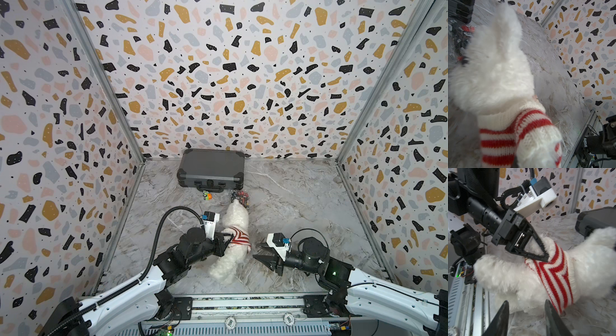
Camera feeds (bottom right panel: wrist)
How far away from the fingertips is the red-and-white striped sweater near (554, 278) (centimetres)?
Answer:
7.9 centimetres
